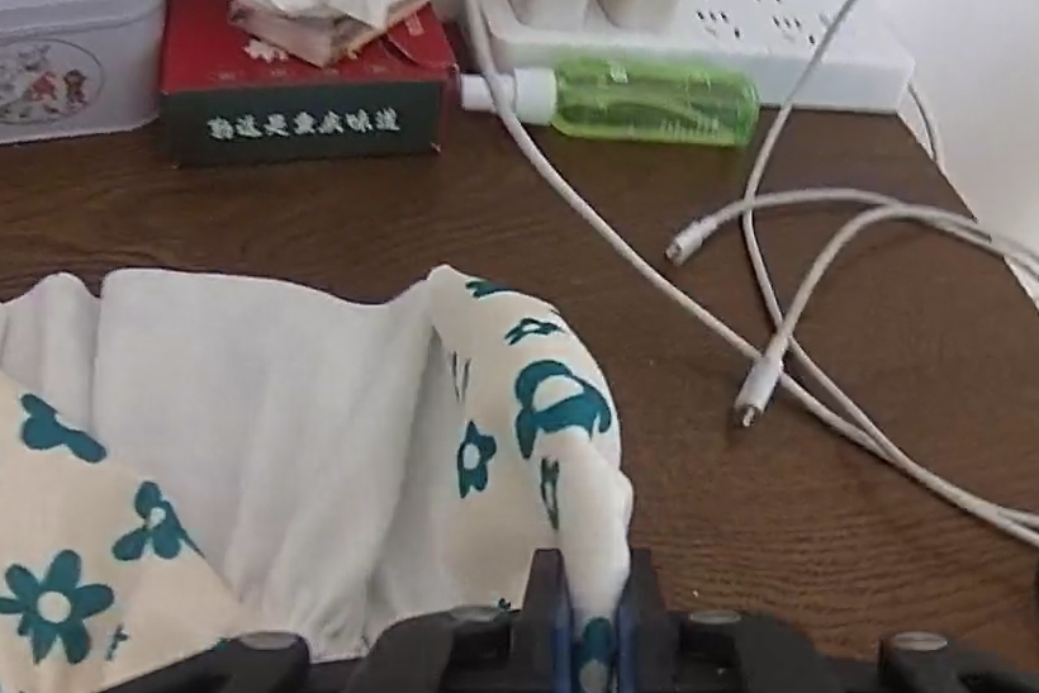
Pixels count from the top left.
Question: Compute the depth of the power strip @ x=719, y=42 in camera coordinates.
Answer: Approximately 15.8 in

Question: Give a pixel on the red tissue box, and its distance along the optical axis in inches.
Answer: x=307, y=93, 12.5 in

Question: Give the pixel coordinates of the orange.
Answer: Not in view

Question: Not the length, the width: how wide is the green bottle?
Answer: Approximately 1.3 in

